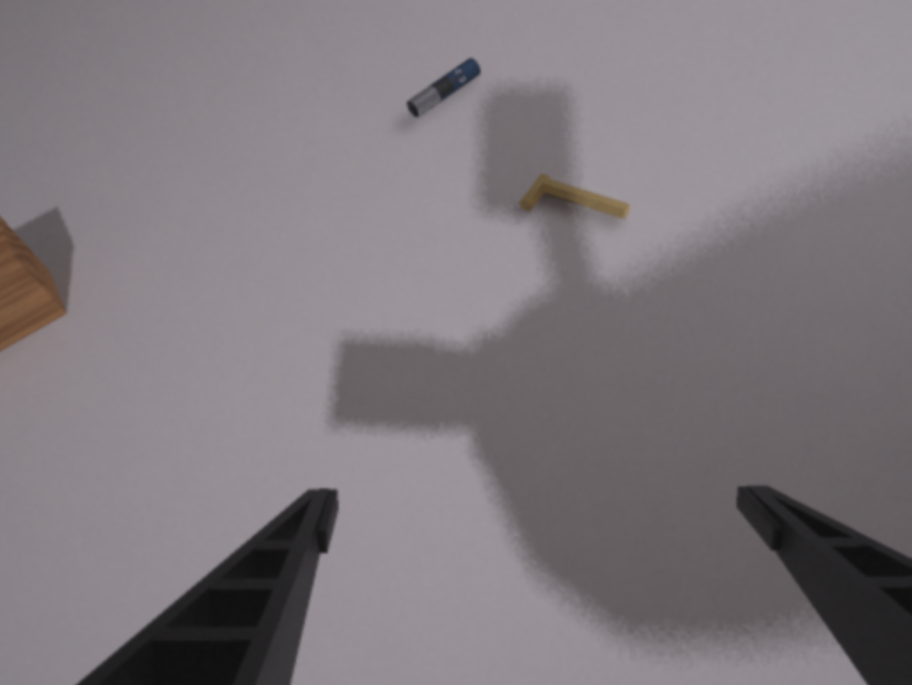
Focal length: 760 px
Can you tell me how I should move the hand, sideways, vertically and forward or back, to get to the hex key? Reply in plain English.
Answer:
Go 4.0 cm to the right, 4.4 cm up and 20.0 cm forward.
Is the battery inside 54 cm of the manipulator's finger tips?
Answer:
yes
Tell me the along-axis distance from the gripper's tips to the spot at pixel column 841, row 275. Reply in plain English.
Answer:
15.0 cm or so.
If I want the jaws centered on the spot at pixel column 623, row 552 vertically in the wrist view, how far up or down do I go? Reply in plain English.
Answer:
Should be 6.1 cm down.
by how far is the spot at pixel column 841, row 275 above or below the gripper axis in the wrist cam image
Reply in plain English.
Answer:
A correction of 1.8 cm up.
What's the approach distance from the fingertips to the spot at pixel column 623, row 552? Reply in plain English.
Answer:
The spot at pixel column 623, row 552: 8.2 cm.
